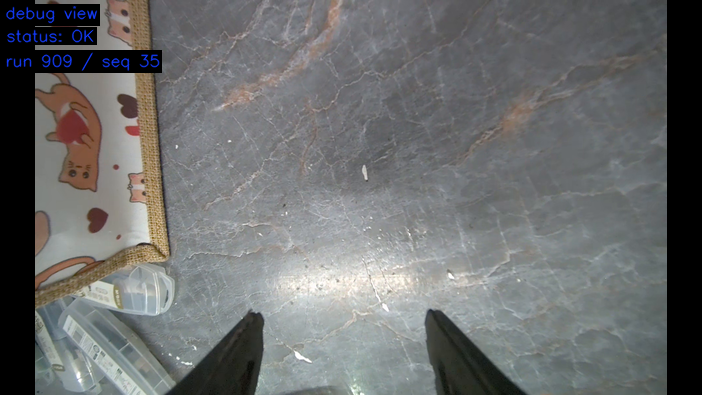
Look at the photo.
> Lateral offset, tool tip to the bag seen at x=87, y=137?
left 16 cm
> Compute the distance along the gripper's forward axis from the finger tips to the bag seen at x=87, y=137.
around 7 cm
